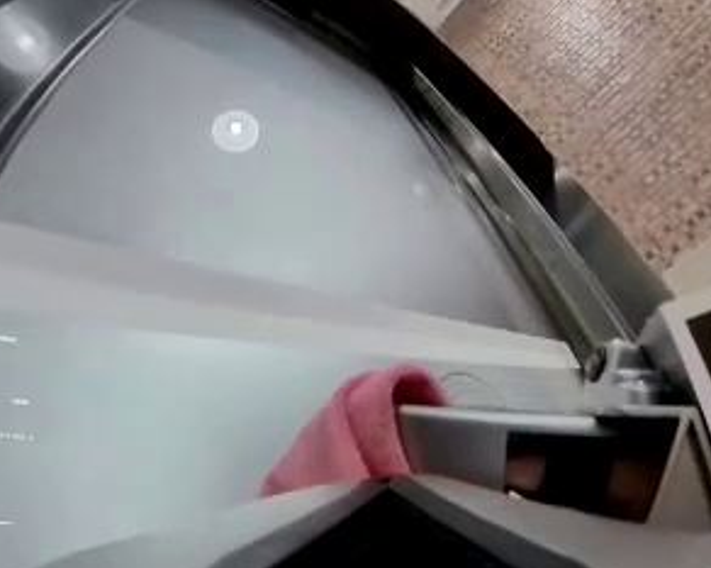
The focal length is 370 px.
Question: Can you see whether pixel column 485, row 259 or pixel column 517, row 191 is farther from the camera?
Answer: Pixel column 517, row 191

Question: From pixel column 656, row 249, how far is pixel column 157, row 96 in cm? Roughly is fine.
Answer: 216 cm

Question: Between pixel column 157, row 96 and pixel column 561, row 135, which is at greater depth?
Answer: Pixel column 561, row 135

Question: closer to camera: pixel column 120, row 422 or pixel column 522, row 84?
Answer: Pixel column 120, row 422

Question: Depth to pixel column 656, row 249, please. Answer in cm. Roughly is fine.
Answer: 158 cm

Question: Kindly provide the distance between pixel column 517, row 191 and pixel column 522, row 84. Answer in cm. Roughly is fine.
Answer: 233 cm

Question: Say how far pixel column 120, row 422 is from pixel column 485, row 259. Answer in cm. Roughly is fine.
Answer: 53 cm

